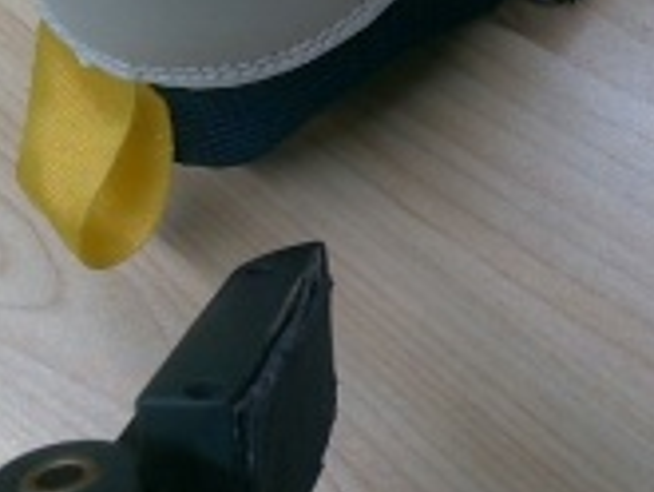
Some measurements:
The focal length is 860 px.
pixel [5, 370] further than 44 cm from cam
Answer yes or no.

no

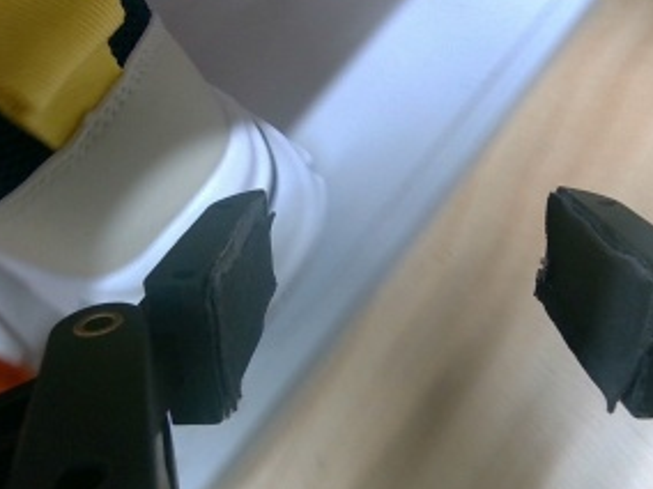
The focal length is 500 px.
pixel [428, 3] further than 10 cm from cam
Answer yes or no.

yes

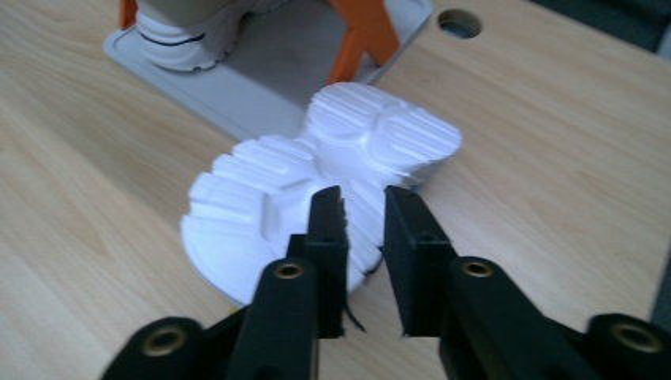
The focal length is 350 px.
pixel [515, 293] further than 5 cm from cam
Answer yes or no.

yes

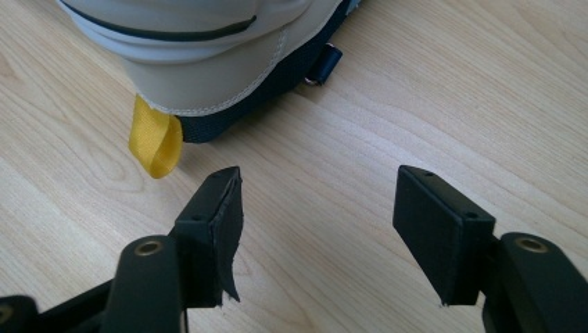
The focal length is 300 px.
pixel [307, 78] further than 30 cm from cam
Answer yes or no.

no

